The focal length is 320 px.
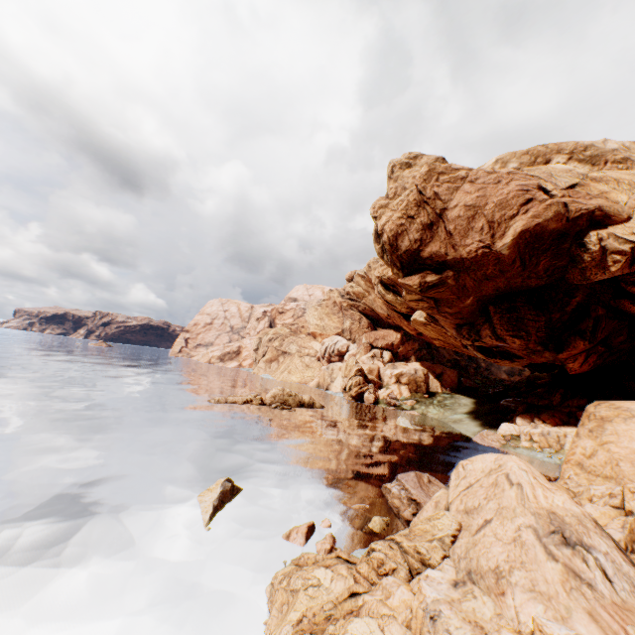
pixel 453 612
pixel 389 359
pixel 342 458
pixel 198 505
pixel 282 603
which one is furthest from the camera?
pixel 389 359

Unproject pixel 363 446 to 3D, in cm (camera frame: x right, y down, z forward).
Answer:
(441, 1237, 3033)

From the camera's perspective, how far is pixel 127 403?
115ft

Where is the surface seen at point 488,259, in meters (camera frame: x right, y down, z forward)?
(17.92, -6.08, 33.25)

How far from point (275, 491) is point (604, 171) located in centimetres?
4761

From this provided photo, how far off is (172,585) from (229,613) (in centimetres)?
224

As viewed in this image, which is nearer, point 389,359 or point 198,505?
point 198,505

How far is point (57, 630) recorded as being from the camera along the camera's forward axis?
843 centimetres

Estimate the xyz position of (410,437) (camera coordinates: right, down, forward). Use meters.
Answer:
(10.92, 14.07, 37.38)

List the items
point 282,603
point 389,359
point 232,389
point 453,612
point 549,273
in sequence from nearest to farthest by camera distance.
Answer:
1. point 453,612
2. point 282,603
3. point 549,273
4. point 232,389
5. point 389,359

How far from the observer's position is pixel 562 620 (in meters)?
5.57

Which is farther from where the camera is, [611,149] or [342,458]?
[611,149]

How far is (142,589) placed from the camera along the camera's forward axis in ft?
33.1

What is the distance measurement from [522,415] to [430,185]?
31.6 m

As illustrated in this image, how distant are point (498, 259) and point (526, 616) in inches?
1299

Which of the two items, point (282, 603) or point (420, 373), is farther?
point (420, 373)

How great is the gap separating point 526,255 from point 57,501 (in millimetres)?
40521

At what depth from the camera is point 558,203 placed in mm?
30656

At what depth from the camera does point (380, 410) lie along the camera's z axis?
55219mm

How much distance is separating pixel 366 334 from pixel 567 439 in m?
44.7

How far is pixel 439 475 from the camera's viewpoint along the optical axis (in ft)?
81.8

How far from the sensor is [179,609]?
956 centimetres

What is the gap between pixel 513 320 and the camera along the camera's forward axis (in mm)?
38469
